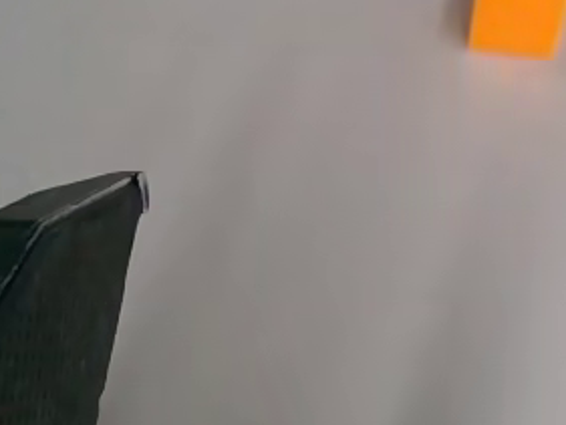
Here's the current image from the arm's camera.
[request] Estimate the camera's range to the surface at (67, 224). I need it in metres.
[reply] About 0.081 m
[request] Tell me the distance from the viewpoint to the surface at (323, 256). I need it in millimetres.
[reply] About 232 mm
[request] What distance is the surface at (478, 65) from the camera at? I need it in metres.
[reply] About 0.263 m
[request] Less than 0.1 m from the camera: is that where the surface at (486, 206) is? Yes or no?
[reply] No
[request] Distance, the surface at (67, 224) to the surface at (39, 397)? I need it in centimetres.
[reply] About 1.7 cm
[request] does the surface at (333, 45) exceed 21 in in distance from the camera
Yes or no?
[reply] No
